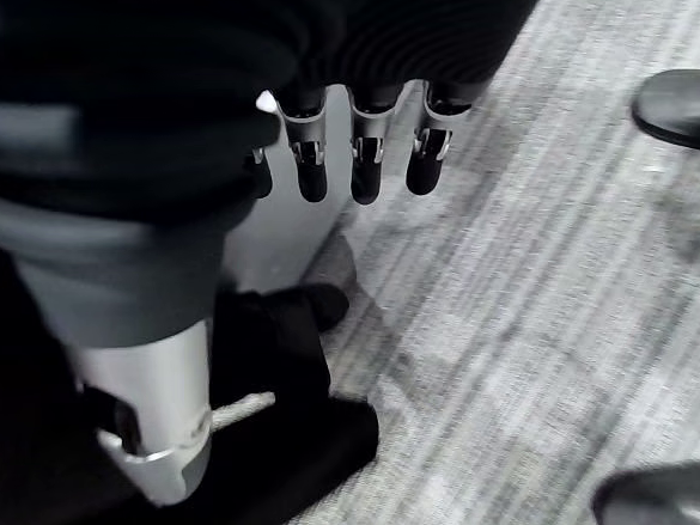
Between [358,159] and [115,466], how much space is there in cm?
18.5

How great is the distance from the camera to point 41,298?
0.194 ft

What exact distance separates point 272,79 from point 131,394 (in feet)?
0.24

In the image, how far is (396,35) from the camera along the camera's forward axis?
69 mm

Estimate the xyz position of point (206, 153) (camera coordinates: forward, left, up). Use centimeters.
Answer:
(5.7, 2.2, 1.6)

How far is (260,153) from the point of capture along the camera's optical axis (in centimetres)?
12.1

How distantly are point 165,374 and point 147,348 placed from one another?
0.034 feet

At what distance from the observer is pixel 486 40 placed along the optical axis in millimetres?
73

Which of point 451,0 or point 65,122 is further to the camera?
point 451,0

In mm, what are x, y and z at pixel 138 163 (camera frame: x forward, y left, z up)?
(49, 28, 13)

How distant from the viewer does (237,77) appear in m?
0.06

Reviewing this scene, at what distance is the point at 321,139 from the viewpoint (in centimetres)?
15.5

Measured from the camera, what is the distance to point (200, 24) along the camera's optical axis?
4.8 cm

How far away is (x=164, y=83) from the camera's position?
0.05 m

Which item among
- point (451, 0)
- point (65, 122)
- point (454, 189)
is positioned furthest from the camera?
point (454, 189)

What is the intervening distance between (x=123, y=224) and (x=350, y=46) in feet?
0.16

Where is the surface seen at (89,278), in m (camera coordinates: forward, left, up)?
(0.056, 0.040, -0.002)

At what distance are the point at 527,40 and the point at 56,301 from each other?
525 millimetres

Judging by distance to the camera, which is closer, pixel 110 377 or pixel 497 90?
pixel 110 377

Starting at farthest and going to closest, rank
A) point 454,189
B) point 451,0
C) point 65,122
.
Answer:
point 454,189 > point 451,0 > point 65,122

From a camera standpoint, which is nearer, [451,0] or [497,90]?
[451,0]

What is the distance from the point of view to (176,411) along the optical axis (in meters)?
0.09
